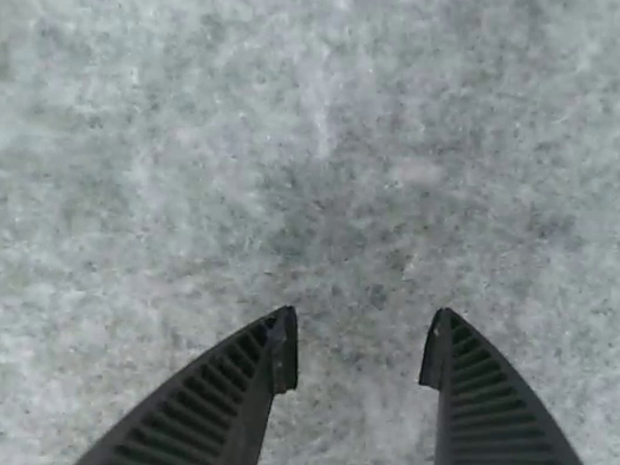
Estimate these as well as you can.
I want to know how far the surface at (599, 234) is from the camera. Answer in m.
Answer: That's 0.133 meters.
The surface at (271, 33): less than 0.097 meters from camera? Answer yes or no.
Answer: No.
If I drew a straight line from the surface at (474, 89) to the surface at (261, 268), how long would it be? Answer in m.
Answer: They're about 0.069 meters apart.
